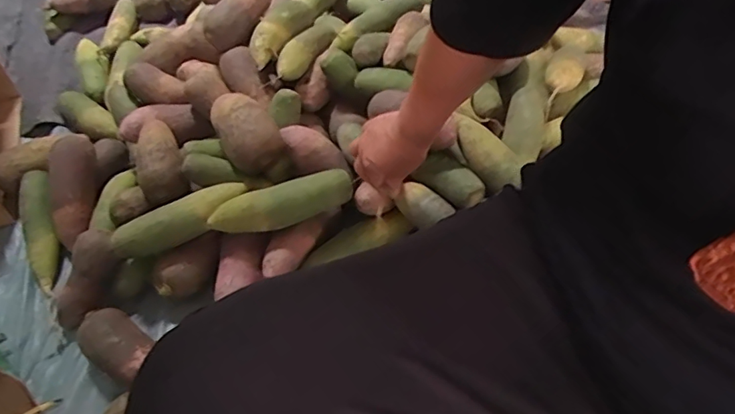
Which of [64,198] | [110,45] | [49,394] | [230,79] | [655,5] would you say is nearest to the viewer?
[655,5]

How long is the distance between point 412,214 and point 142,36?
79.6cm

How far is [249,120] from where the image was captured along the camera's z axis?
757mm

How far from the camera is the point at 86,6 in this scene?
1259 mm

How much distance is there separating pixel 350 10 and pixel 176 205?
627mm

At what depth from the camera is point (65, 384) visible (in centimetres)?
67.1

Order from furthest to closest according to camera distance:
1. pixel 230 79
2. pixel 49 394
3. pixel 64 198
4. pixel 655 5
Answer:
pixel 230 79
pixel 64 198
pixel 49 394
pixel 655 5

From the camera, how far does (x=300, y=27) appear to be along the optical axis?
936 mm

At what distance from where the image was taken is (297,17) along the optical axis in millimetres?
926

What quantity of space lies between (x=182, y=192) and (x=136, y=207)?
79mm

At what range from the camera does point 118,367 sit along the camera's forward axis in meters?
0.621

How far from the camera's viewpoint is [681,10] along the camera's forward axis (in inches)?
7.46

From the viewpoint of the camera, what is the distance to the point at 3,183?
855 millimetres

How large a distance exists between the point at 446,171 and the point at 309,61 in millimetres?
348

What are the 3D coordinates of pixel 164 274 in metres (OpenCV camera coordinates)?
(-0.288, 0.096, 0.721)

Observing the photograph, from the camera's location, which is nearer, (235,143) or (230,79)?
(235,143)

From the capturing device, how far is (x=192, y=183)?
30.15 inches

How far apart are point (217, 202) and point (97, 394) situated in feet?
0.979

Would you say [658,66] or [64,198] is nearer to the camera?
[658,66]

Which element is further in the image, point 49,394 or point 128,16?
point 128,16

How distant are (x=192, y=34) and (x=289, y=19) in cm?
23.2

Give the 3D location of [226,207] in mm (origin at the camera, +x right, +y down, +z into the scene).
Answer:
(-196, 0, 709)

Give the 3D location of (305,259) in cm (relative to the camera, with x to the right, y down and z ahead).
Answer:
(-8.9, 7.5, 73.3)
